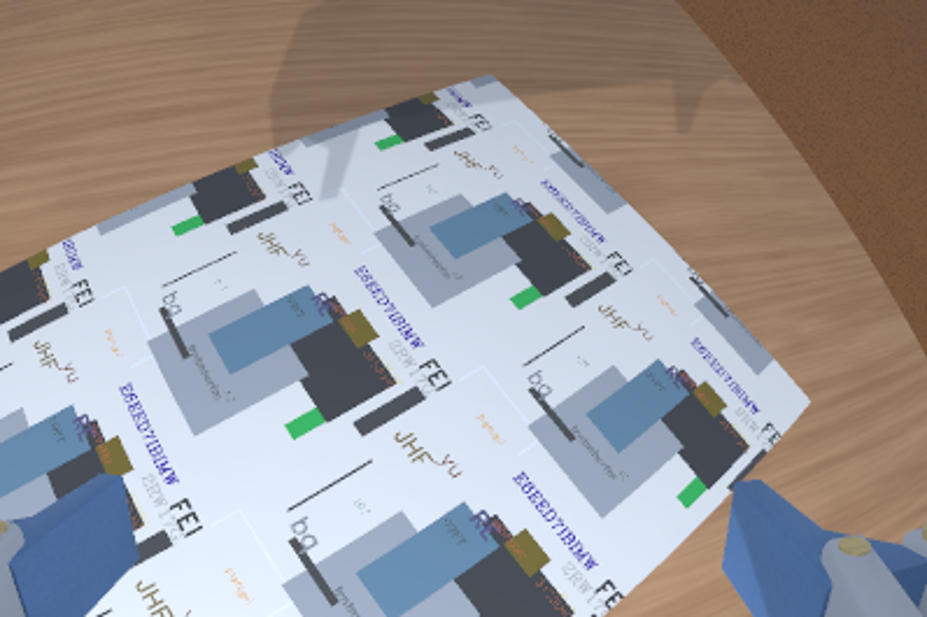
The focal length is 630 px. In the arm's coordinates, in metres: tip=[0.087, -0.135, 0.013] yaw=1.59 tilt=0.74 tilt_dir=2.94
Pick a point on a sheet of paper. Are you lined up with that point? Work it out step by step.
Sheet of paper: at (355, 401)
Where the gripper would land if lowered straight down: (387, 593)
Offset right in the image: about -0.012 m
Offset up in the image: about 0.058 m
Image right, in the arm's axes = (cos(yaw), sin(yaw)) = (cos(1.59), sin(1.59)) = (-0.019, 1.000)
Image up, in the arm's axes = (-sin(yaw), cos(yaw)) = (-1.000, -0.019)
Move = offset right * image right + offset up * image up = -0.012 * (-0.019, 1.000) + 0.058 * (-1.000, -0.019) = (-0.058, -0.013) m
Target = tip + move = (0.087, -0.135) + (-0.058, -0.013) = (0.029, -0.148) m
Distance to move = sqrt((-0.058)^2 + (-0.013)^2) = 0.059 m
Lined up (within 0.02 m)? 0.059 >= 0.02, so no
